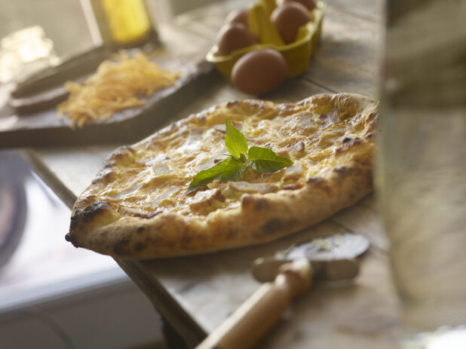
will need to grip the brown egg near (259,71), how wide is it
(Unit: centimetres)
4.4
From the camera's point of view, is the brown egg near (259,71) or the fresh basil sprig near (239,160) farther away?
brown egg
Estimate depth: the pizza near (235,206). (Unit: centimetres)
64.3
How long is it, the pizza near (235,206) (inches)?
9.9
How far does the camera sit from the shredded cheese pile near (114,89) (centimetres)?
92.8
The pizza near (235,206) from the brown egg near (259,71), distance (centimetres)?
25.1
